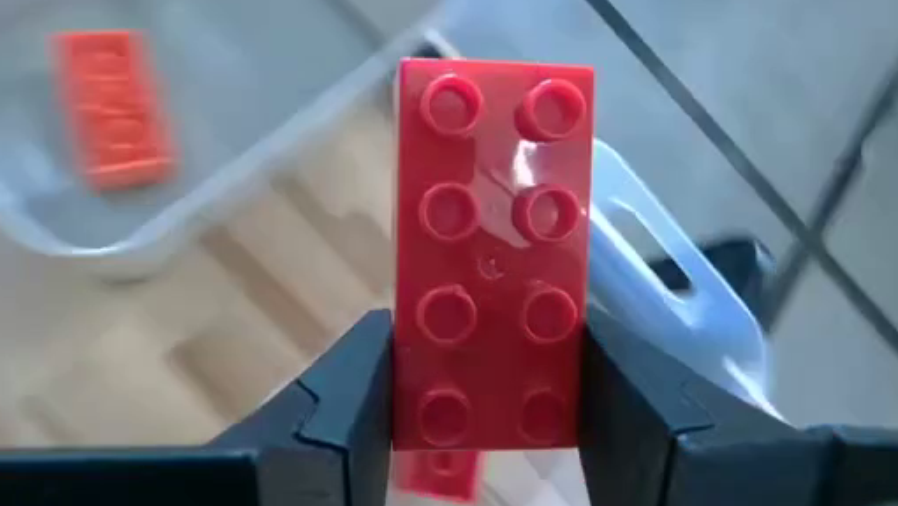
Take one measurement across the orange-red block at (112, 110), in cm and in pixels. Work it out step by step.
Real size ≈ 7.0 cm
Edges: (92, 30), (133, 187)
Size in the image = √((133 - 92)² + (187 - 30)²) = 162 px
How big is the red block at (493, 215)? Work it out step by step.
Real size ≈ 6.1 cm
Edges: (489, 448), (496, 62)
Size in the image = √((496 - 489)² + (448 - 62)²) = 386 px
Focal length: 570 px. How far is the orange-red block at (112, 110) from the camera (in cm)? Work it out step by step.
Distance = focal length · real size / size in the image = 570 · 7.0 / 162 = 24.6 cm
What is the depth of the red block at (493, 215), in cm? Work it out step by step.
Distance = focal length · real size / size in the image = 570 · 6.1 / 386 = 9.0 cm
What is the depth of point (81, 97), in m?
0.234
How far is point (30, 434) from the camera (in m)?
0.213
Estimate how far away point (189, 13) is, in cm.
28.1
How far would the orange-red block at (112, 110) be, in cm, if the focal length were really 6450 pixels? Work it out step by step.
Distance = focal length · real size / size in the image = 6450 · 7.0 / 162 = 278.7 cm
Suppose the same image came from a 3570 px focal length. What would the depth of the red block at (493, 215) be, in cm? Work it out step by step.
Distance = focal length · real size / size in the image = 3570 · 6.1 / 386 = 56.4 cm
